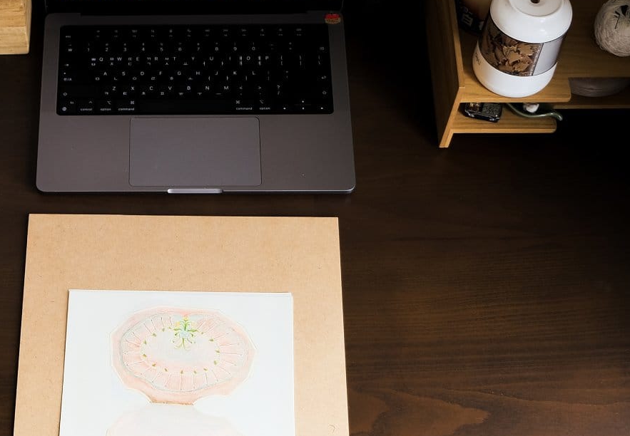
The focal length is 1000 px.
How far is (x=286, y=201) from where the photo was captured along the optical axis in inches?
40.7

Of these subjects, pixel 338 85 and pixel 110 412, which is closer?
pixel 110 412

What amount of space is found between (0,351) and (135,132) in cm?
27

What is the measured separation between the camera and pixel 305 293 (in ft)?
3.22

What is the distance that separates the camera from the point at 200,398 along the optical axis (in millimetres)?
921

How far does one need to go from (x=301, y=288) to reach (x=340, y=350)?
7 cm

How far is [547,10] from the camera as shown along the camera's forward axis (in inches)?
37.2

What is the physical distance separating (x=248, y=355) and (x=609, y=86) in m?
0.46

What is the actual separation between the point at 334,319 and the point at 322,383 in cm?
7

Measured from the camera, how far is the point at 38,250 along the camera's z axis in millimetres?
972

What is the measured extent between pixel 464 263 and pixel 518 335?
3.4 inches

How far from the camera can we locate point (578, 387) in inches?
38.7

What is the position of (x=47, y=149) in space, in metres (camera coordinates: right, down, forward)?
(-0.28, -0.07, 1.02)

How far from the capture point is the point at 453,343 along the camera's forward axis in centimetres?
99

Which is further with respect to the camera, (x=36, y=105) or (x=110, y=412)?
(x=36, y=105)

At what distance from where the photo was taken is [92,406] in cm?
90

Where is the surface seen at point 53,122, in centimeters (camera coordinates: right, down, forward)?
(-28, -10, 103)

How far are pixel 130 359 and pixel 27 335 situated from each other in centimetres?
10

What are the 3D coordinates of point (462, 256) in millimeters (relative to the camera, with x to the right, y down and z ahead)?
(146, 39, 1033)

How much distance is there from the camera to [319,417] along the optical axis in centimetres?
93
